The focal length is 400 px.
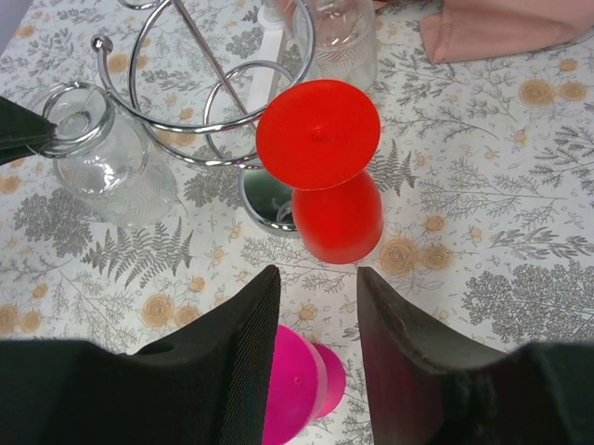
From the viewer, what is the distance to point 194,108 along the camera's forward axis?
1.910 feet

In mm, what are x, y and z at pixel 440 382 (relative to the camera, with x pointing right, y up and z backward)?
(16, -18, -45)

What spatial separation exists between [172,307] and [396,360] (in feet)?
1.475

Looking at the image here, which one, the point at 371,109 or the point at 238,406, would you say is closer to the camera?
the point at 238,406

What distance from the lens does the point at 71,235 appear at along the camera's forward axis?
1.823 ft

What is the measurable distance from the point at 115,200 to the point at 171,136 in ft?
0.955

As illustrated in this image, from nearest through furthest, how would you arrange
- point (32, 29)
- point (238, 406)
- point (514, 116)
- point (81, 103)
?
point (238, 406)
point (81, 103)
point (514, 116)
point (32, 29)

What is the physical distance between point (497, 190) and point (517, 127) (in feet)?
0.284

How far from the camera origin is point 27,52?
2.339 ft

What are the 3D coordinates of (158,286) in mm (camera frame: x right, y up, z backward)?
(-168, -79, -498)

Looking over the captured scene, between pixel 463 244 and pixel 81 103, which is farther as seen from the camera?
pixel 463 244

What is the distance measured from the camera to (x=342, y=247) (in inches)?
13.34

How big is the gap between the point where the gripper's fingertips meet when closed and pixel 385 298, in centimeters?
4.6

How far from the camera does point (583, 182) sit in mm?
419

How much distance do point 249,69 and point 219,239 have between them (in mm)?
257

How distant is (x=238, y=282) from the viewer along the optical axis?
475mm

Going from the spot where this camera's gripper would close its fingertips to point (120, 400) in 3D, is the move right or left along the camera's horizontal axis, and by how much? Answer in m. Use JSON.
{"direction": "left", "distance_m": 0.025}

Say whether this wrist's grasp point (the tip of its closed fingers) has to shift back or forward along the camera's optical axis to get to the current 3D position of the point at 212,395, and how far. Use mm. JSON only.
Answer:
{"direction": "back", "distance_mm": 90}

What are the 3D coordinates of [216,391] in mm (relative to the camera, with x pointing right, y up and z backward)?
(-12, -26, -61)

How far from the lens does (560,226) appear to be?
40.9cm

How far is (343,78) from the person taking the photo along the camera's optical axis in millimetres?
358

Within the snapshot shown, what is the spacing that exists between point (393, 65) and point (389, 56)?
0.017 m

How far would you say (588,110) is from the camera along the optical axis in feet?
1.460

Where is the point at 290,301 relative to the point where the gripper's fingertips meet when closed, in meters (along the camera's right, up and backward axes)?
(-0.014, -0.069, -0.303)

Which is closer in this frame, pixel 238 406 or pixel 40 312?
pixel 238 406

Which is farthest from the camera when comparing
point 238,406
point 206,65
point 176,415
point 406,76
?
point 206,65

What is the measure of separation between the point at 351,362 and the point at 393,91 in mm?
340
